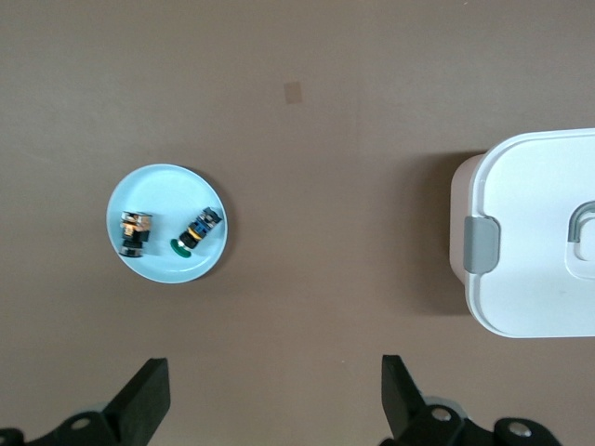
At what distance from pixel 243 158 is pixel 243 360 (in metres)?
0.333

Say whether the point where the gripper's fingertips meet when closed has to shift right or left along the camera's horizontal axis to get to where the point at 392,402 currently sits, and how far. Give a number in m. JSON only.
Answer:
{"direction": "right", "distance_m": 0.044}

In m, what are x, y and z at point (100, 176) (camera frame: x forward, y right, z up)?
(0.554, -0.309, 0.079)

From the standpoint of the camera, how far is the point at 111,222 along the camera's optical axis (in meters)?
0.550

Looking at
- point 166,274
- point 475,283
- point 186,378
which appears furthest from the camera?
point 186,378

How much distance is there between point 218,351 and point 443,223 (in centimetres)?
41.9

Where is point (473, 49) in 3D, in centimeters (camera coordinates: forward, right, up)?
(50.1, 24.3, 24.9)

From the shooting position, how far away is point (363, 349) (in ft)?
1.945

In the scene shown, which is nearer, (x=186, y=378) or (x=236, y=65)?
(x=236, y=65)

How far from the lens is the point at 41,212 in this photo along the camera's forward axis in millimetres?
568

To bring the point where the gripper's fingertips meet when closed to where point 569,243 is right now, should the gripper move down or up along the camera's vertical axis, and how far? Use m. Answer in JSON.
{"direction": "up", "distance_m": 0.044}

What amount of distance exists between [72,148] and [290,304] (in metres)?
0.416

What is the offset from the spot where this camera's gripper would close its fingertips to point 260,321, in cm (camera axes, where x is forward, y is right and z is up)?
(42.5, -5.5, -9.1)

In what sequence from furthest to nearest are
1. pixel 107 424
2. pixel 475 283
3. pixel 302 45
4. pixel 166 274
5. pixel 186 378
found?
pixel 186 378
pixel 166 274
pixel 302 45
pixel 475 283
pixel 107 424

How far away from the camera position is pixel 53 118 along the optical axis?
0.539m

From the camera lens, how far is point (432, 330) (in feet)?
1.910

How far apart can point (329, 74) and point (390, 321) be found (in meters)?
0.392

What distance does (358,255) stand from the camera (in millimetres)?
563

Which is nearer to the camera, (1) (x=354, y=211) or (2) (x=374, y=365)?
(1) (x=354, y=211)

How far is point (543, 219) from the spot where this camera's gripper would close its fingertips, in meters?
0.361

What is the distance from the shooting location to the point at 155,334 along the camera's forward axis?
1.970 ft

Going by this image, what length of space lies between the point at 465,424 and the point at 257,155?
0.481m

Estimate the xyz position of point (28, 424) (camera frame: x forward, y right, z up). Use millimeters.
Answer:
(641, -487, -353)

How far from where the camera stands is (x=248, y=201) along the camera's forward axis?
1.814 feet

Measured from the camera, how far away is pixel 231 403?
62.1 cm

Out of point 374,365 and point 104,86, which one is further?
point 374,365

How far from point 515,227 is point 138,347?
59.1 centimetres
